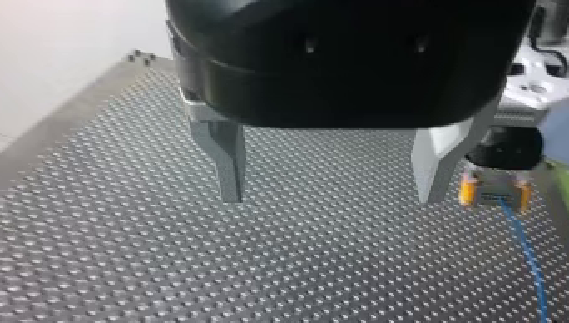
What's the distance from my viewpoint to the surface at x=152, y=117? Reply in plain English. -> Estimated at 802 mm.
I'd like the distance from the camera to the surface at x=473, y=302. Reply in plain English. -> It's about 590 mm away.
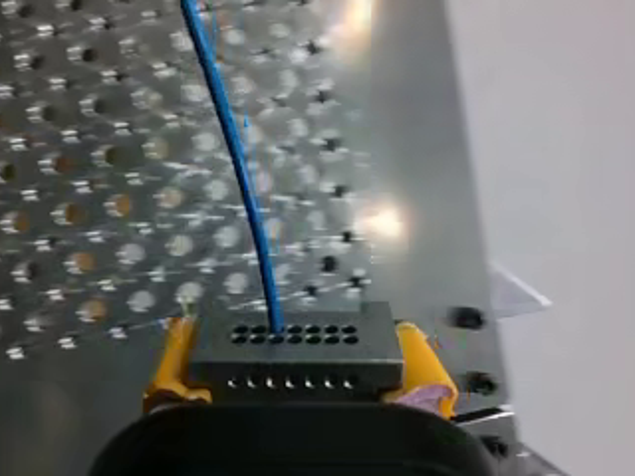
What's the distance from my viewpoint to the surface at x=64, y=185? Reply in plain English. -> Estimated at 233 mm.
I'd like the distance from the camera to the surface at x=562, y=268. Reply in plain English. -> It's about 305 mm away.
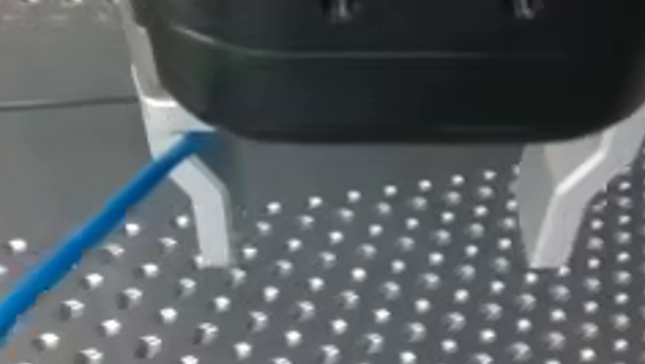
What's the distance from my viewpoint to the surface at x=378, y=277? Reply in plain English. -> Estimated at 328 mm.
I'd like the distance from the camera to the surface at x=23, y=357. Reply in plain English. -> It's about 255 mm away.
